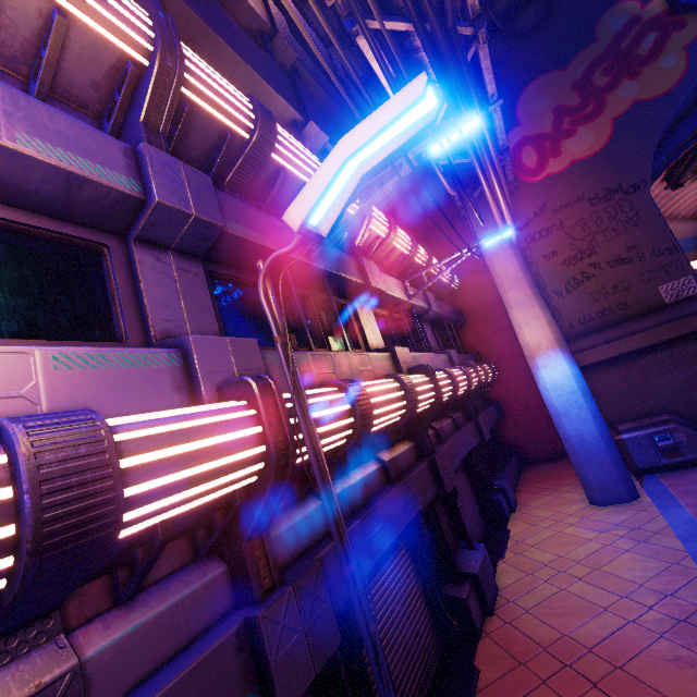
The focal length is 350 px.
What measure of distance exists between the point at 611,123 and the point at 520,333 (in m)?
8.67

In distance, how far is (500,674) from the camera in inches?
205

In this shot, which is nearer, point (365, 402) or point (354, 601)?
point (354, 601)

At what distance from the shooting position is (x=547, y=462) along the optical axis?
14.9m

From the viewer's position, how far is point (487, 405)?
15.2 meters

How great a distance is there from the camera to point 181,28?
621 cm

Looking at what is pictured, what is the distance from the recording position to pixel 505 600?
685 cm

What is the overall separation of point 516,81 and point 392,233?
10.5 m

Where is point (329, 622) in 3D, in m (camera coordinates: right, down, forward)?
(-0.18, 2.64, 3.36)

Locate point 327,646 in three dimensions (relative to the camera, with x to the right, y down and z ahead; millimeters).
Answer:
(-197, 2764, 3234)

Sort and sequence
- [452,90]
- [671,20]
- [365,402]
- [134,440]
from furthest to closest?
[671,20], [452,90], [365,402], [134,440]

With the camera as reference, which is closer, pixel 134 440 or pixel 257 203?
pixel 134 440

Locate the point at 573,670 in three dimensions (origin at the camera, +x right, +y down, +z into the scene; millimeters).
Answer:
(3153, 4513, 4887)

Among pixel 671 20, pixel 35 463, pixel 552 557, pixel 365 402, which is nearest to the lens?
pixel 35 463

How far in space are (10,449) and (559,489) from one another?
13.7 metres

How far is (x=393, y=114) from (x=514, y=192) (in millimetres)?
14134

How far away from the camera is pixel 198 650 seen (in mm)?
2555

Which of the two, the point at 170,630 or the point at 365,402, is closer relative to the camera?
the point at 170,630

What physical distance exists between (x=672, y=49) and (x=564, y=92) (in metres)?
3.12

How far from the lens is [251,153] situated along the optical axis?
542 centimetres

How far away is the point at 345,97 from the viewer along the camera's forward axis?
2793 millimetres

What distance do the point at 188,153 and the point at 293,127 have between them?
15.9ft

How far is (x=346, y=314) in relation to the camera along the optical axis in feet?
26.3
